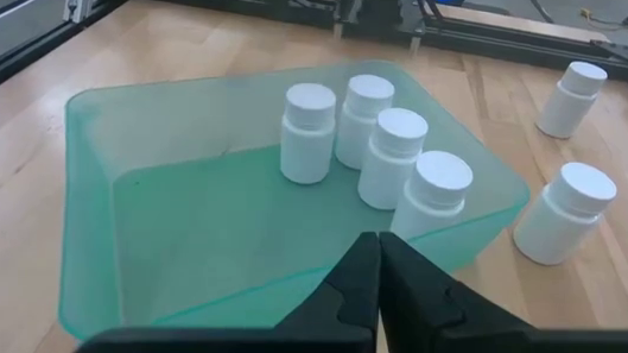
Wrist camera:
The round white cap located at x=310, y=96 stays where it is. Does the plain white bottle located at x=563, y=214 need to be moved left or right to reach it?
left
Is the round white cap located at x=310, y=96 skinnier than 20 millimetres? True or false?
False
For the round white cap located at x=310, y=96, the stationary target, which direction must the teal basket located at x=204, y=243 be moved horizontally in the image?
right
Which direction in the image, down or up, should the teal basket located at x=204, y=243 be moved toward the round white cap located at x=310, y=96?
up
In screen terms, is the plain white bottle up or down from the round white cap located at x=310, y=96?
down
